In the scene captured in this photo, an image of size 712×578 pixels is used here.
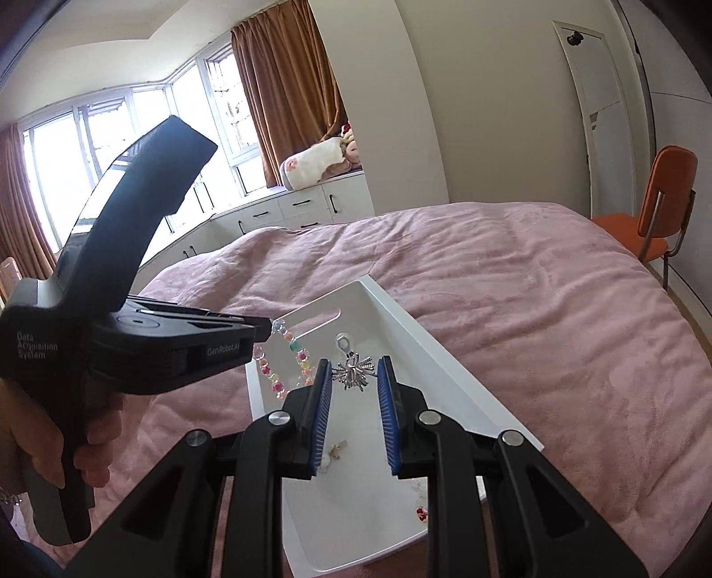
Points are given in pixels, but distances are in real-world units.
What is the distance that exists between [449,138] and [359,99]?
0.449 m

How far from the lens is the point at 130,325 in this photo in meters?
0.065

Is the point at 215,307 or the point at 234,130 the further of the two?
the point at 234,130

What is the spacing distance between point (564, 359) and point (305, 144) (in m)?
2.269

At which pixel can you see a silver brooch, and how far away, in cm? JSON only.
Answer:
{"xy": [353, 372], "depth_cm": 12.5}

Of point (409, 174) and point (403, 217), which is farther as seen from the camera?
point (409, 174)

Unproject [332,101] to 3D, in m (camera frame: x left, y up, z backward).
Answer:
(0.170, 1.406, -1.604)

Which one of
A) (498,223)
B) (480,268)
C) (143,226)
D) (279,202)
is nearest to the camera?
(143,226)

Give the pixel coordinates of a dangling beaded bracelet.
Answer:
[289,355]

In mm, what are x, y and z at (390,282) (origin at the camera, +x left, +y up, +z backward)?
(-66, 25, -507)

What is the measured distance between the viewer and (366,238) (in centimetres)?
71.0

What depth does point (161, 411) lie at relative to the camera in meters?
0.346

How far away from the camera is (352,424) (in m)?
0.296

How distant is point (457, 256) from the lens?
507 millimetres

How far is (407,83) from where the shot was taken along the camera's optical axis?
0.917m

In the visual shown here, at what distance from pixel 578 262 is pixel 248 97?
2.487 meters

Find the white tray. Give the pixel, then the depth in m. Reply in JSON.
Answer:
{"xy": [447, 359], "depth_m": 0.216}

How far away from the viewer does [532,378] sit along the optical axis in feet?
0.835

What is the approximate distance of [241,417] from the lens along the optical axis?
327mm

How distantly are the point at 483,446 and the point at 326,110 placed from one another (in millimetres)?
2153
